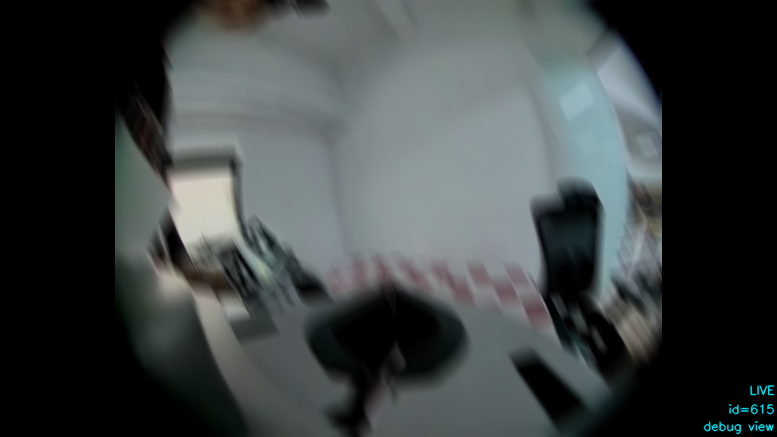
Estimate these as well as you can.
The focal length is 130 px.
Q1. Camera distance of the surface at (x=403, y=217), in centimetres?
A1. around 117.1 cm

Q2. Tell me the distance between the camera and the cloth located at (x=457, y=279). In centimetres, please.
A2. around 40.3 cm

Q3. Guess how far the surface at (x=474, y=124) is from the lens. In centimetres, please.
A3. around 72.3 cm

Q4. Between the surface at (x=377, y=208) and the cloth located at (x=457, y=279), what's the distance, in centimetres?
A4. around 102.0 cm

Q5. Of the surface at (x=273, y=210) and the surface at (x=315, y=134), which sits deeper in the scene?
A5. the surface at (x=315, y=134)

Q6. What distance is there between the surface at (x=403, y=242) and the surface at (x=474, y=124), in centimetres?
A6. around 116.4 cm

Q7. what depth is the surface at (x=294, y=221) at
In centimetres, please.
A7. around 119.6 cm

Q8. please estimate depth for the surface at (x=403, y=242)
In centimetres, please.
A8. around 122.4 cm

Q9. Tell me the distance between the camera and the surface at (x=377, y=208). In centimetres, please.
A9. around 130.0 cm

